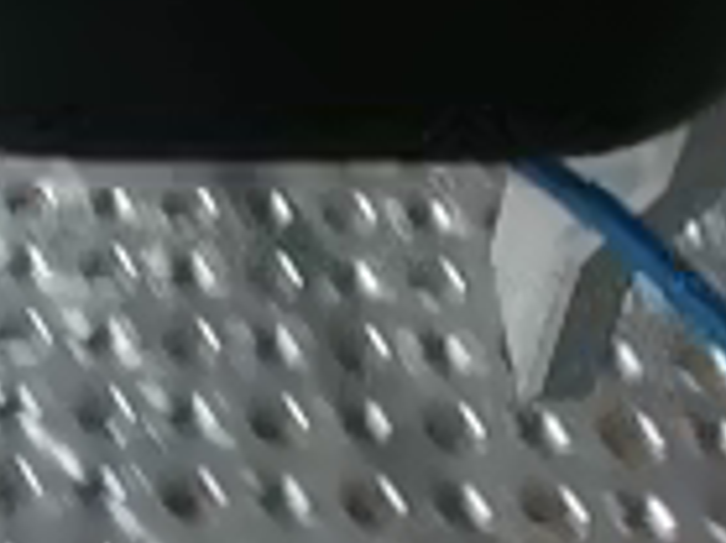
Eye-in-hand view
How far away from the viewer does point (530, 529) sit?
25.5 cm

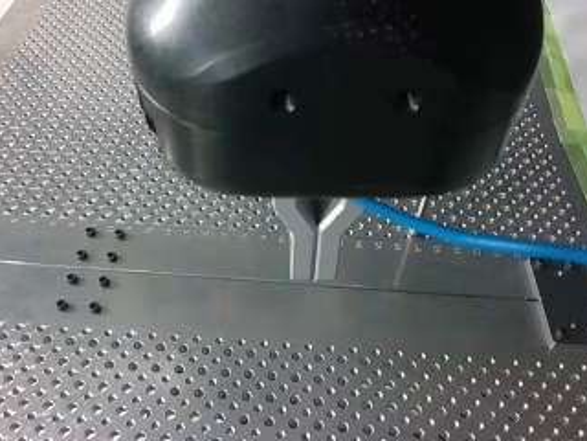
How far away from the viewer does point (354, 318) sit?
51.6 cm

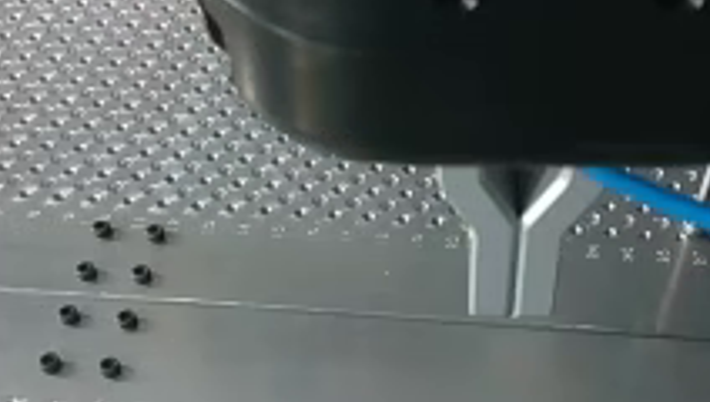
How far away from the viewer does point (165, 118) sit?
65.2 cm

